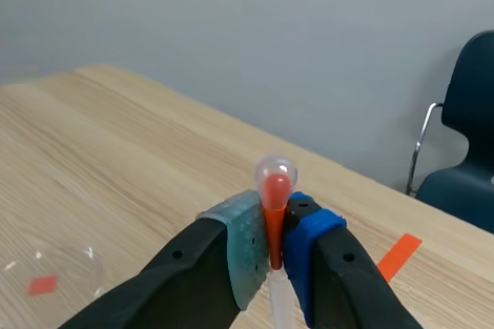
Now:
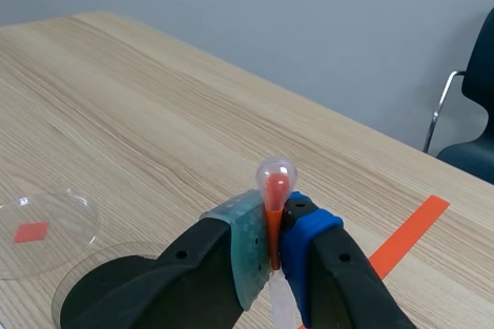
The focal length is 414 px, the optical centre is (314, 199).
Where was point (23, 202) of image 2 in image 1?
[34, 257]
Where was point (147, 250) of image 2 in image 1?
hidden
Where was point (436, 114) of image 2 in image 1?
[419, 143]
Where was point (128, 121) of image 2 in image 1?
[127, 173]
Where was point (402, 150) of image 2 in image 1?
[379, 190]
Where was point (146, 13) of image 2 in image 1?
[141, 57]
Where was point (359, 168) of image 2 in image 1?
[340, 210]
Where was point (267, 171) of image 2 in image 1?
moved
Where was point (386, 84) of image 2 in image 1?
[370, 115]
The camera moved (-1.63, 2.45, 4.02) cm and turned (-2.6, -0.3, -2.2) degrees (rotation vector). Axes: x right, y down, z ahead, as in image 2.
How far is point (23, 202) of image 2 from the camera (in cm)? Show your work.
Match in image 1: (34, 257)
Lens distortion: too large to triangulate
Depth ≈ 34.1 cm
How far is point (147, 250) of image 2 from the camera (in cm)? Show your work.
Match in image 1: hidden, so can't triangulate
Depth ≈ 31.5 cm
